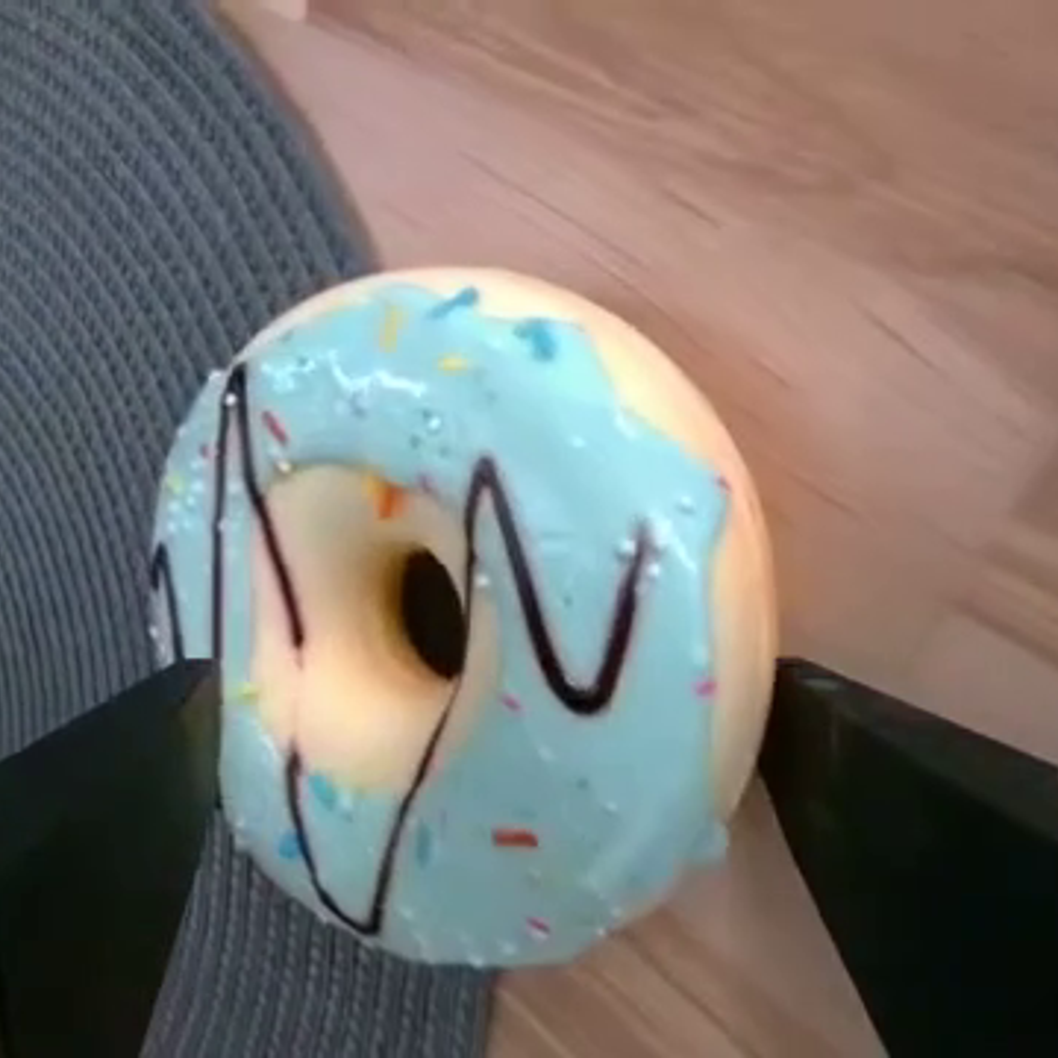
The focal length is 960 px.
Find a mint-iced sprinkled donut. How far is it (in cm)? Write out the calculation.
Position in the image: (459, 568)
Edges: (462, 271), (462, 962)
Span in pixels = 962 − 271 = 691 px
Real span ≈ 7.7 cm
Depth = focal length × real span ÷ span in pixels = 960 × 7.7 ÷ 691 = 10.7 cm
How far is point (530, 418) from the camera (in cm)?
9.6
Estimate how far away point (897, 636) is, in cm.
10.2
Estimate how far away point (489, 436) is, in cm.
9.8
